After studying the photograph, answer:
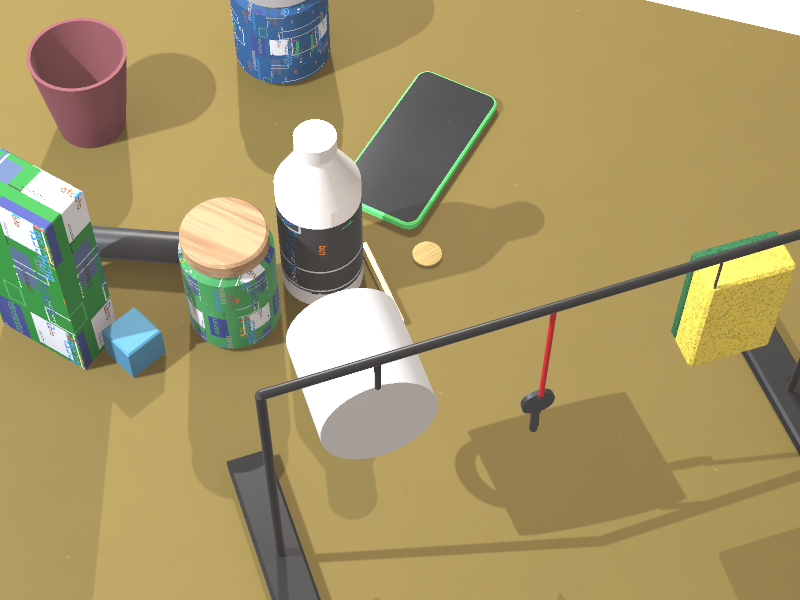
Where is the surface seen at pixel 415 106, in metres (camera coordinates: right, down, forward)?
(0.013, -0.158, 1.290)

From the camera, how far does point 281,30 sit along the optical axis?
4.118 feet

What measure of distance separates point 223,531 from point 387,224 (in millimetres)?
287

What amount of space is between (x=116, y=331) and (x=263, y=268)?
123 millimetres

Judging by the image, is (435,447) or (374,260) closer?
(435,447)

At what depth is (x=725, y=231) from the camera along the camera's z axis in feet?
4.036

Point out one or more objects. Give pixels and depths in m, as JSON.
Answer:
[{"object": "bottle", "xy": [319, 215], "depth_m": 1.097}, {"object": "coin", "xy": [427, 254], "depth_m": 1.214}]

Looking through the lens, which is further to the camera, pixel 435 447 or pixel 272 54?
pixel 272 54

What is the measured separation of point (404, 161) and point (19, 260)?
13.05 inches

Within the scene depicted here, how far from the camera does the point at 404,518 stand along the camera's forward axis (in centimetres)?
108.9

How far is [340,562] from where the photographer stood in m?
1.070

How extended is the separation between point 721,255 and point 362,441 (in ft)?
0.802

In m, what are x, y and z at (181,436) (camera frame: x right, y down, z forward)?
(-0.156, 0.097, 1.124)

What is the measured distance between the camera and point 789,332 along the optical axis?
1.177 m

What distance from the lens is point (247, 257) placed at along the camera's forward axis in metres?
1.084

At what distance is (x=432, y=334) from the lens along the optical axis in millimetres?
1175

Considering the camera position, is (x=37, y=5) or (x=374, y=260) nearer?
(x=374, y=260)

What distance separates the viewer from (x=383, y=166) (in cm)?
125.5
